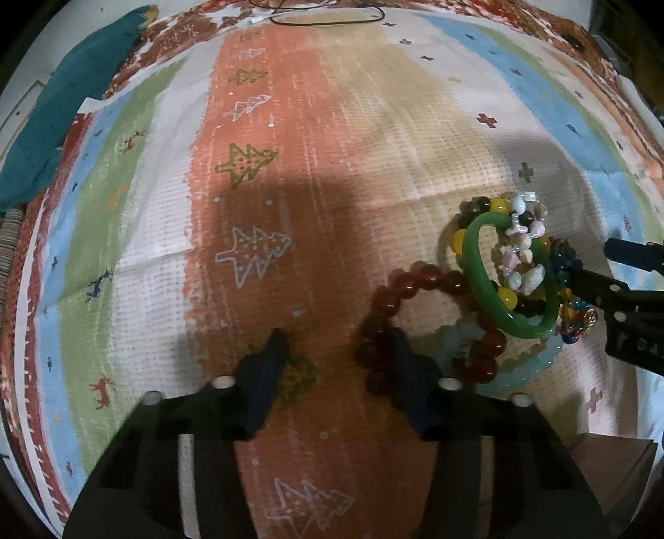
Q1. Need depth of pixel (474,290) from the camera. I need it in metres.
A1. 0.102 m

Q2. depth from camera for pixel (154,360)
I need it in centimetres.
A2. 11.1 cm

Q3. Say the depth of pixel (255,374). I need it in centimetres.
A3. 8.2 cm

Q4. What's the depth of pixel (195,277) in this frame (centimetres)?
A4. 12.5 cm

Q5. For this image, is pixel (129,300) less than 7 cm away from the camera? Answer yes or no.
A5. No

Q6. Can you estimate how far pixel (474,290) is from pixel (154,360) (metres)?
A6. 0.169 m

